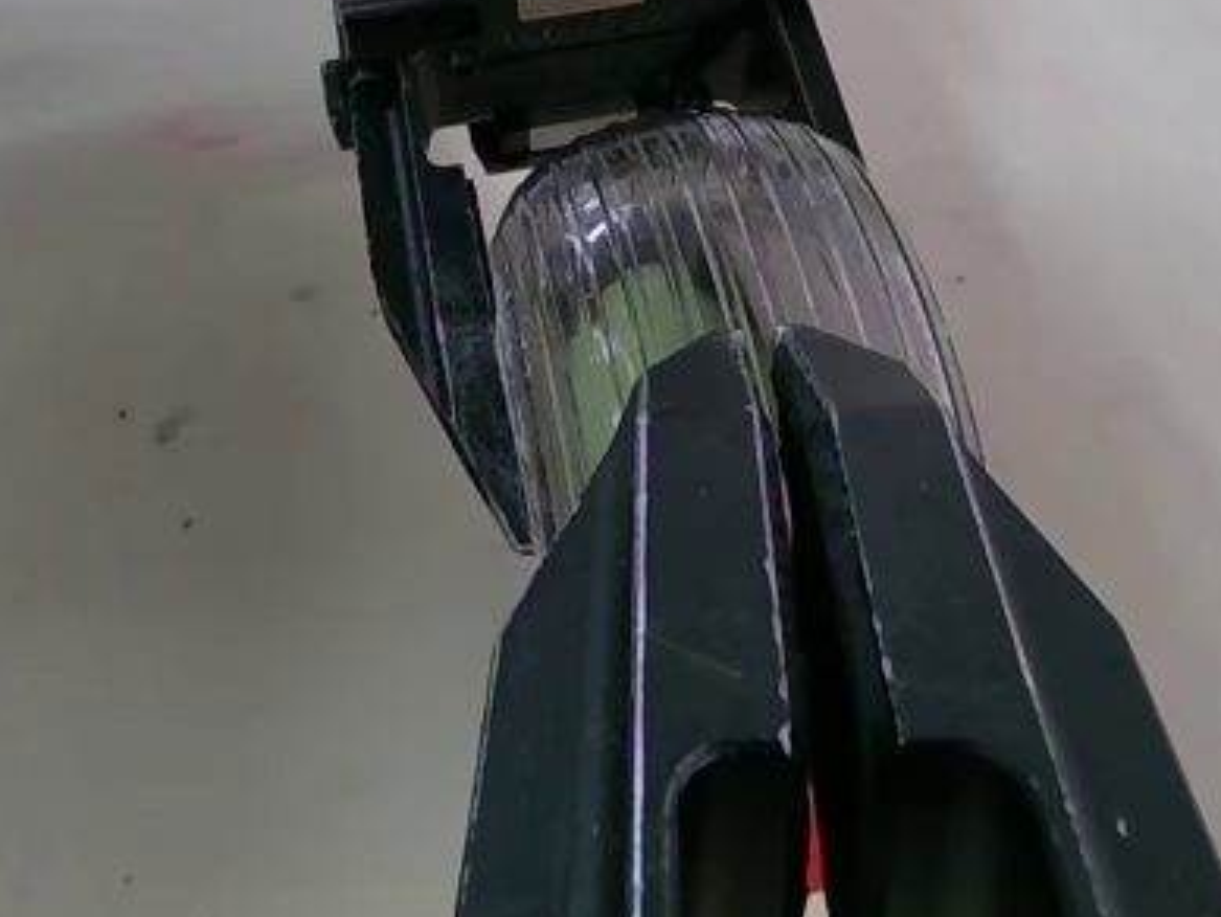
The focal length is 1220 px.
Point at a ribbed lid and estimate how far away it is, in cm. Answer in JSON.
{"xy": [717, 243], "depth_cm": 12.8}
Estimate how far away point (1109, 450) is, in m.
0.232
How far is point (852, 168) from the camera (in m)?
0.136
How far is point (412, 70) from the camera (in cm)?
17.2
